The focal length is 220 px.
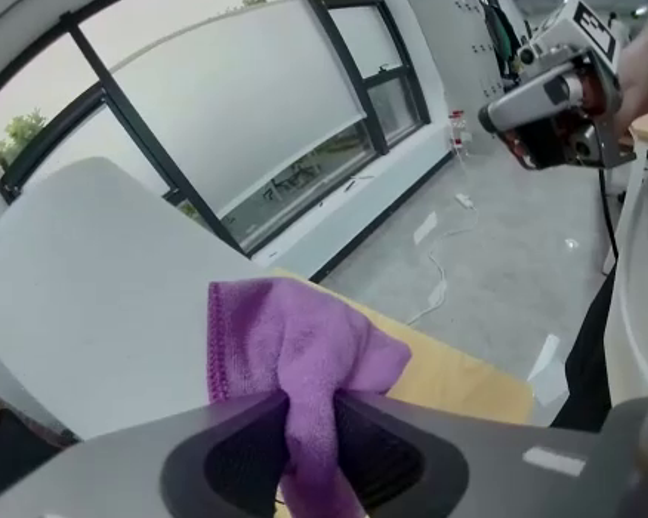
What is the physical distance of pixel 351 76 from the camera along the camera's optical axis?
5.514ft

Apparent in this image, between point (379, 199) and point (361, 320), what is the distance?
1.84 m

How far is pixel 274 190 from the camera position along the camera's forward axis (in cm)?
169.0

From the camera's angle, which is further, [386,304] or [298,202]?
[298,202]

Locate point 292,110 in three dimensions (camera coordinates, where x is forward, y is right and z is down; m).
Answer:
(1.538, -0.225, -1.139)

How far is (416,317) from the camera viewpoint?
3.723ft

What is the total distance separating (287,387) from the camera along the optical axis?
0.10m

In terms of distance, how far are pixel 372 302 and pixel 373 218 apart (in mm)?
798

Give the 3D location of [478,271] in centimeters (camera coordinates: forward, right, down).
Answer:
(116.0, 89.3, 5.9)

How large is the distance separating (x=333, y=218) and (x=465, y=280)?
0.95 meters

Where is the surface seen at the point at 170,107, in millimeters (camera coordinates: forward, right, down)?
(1072, -922, -970)

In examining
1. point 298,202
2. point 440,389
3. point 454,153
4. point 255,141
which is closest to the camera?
point 440,389

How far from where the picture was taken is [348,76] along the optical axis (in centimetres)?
168.4

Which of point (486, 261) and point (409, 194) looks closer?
point (486, 261)

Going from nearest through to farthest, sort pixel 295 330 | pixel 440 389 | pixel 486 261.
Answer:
1. pixel 295 330
2. pixel 440 389
3. pixel 486 261

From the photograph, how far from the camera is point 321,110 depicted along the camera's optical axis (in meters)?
1.67

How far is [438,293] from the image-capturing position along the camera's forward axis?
117.9 cm

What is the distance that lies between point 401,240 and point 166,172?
166.0 cm

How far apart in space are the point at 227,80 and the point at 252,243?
1181 millimetres

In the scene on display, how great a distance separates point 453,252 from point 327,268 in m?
0.89

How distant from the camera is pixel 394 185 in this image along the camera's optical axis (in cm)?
189.6

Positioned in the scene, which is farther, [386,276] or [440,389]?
[386,276]

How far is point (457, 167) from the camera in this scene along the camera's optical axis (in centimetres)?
208.7
